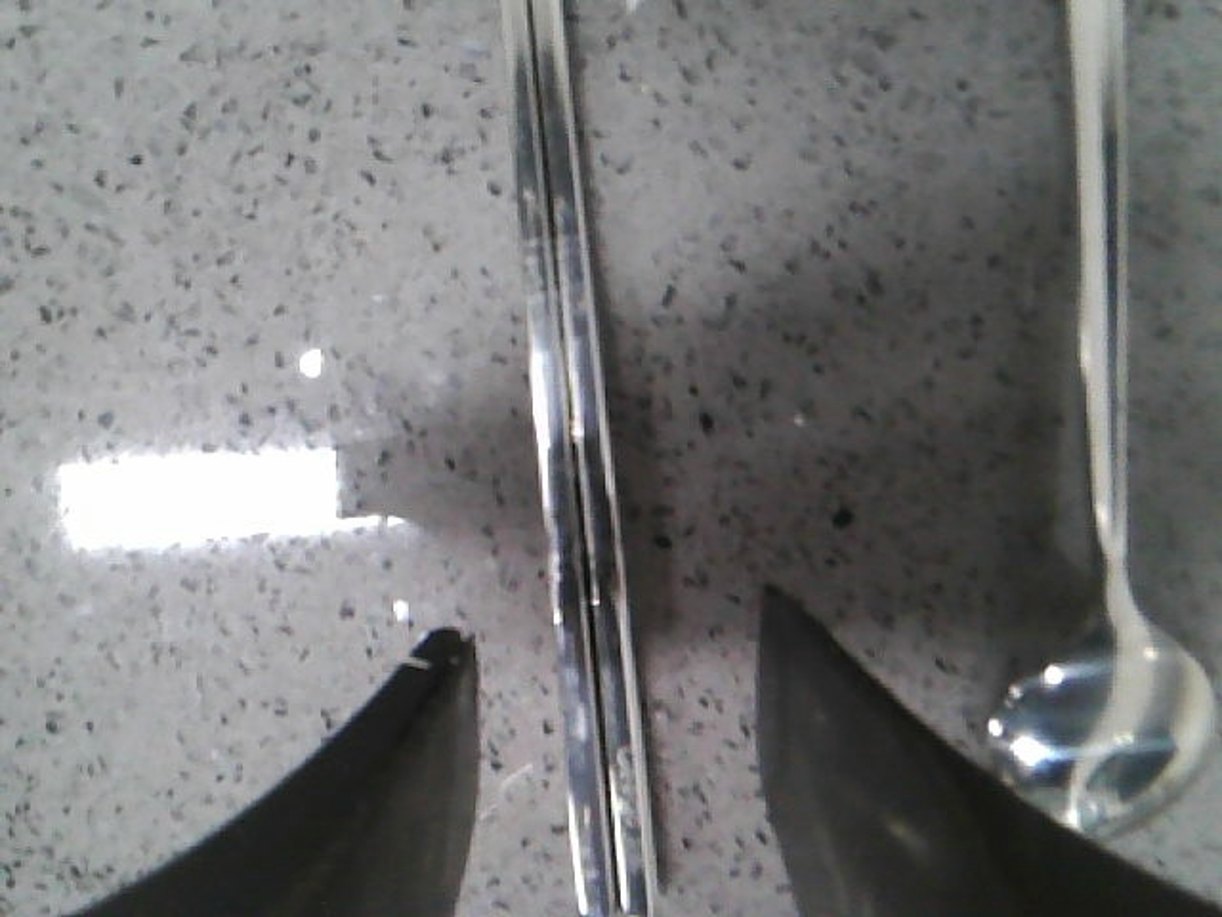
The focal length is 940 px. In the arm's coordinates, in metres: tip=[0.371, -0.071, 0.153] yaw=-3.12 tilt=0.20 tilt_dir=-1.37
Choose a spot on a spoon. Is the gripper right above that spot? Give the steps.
Spoon: at (1100, 734)
Spot straight below the gripper: (634, 591)
Offset right in the picture ≈ 0.074 m
Offset up in the picture ≈ -0.025 m
Picture right, in the arm's axes = (cos(yaw), sin(yaw)) = (cos(-3.12), sin(-3.12)) = (-1.000, -0.022)
Picture up, in the arm's axes = (-sin(yaw), cos(yaw)) = (0.022, -1.000)
Move = offset right × picture right + offset up × picture up = 0.074 × (-1.000, -0.022) + (-0.025) × (0.022, -1.000) = (-0.075, 0.023) m
Target = tip + move = (0.371, -0.071) + (-0.075, 0.023) = (0.296, -0.048) m
Length of the move = √((-0.075)² + 0.023²) = 0.078 m
Lined up (within 0.02 m)? 0.078 ≥ 0.02, so no
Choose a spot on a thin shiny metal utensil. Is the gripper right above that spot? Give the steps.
Thin shiny metal utensil: at (604, 734)
Spot straight below the gripper: (634, 591)
Offset right in the picture ≈ -0.007 m
Offset up in the picture ≈ -0.026 m
Picture right, in the arm's axes = (cos(yaw), sin(yaw)) = (cos(-3.12), sin(-3.12)) = (-1.000, -0.022)
Picture up, in the arm's axes = (-sin(yaw), cos(yaw)) = (0.022, -1.000)
Move = offset right × picture right + offset up × picture up = -0.007 × (-1.000, -0.022) + (-0.026) × (0.022, -1.000) = (0.006, 0.026) m
Target = tip + move = (0.371, -0.071) + (0.006, 0.026) = (0.377, -0.045) m
Length of the move = √(0.006² + 0.026²) = 0.027 m
Lined up (within 0.02 m)? 0.027 ≥ 0.02, so no
